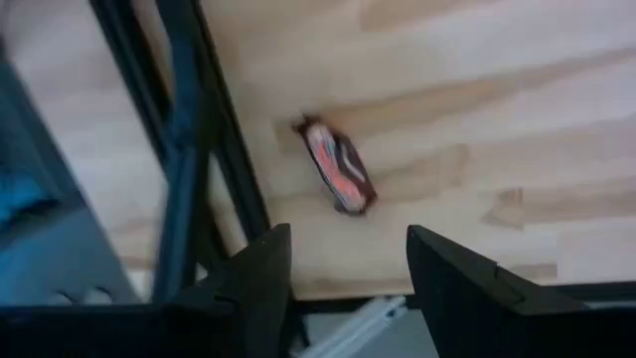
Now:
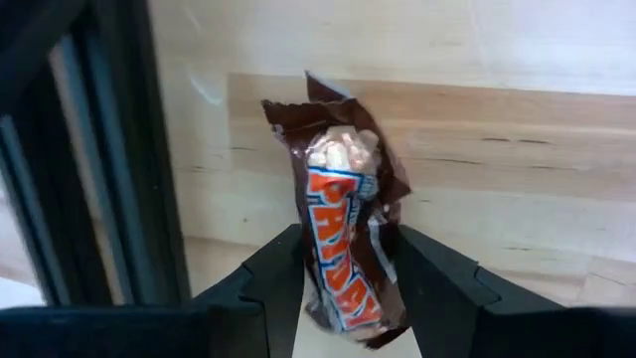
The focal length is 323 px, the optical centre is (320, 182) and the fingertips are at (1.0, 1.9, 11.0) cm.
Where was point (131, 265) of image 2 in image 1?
[249, 217]
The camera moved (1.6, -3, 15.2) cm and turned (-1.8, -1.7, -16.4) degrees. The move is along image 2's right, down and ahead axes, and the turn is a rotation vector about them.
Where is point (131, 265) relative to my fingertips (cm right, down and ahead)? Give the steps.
In image 1: (249, 217)
Lens distortion: small
Corrected for the turn = (249, 217) rotated by (1.8, 1.7, 16.4) degrees = (254, 187)
Disparity in x = 254 - 131 = 123 px
Pixels from centre = 254 - 320 = -66 px
Depth = (focal length * move right - pixels from centre * move ahead) / disparity = (323 * 1.6 - (-66) * 15.2) / 123 = (516.8 - (-1003.2)) / 123 = 1520 / 123 = 12.4 cm
Right of the camera = (x - centre x) * depth / focal length = (131 - 320) * 12.4 / 323 = -7.3 cm
Down from the camera = (y - centre y) * depth / focal length = (265 - 182) * 12.4 / 323 = 3.2 cm
Offset = (right, down, depth) - fingertips = (-7.3, 3.2, 12.4) - (1.0, 1.9, 11.0) = (-8.3, 1.3, 1.4) cm
Would the fingertips close on that exact spot? no
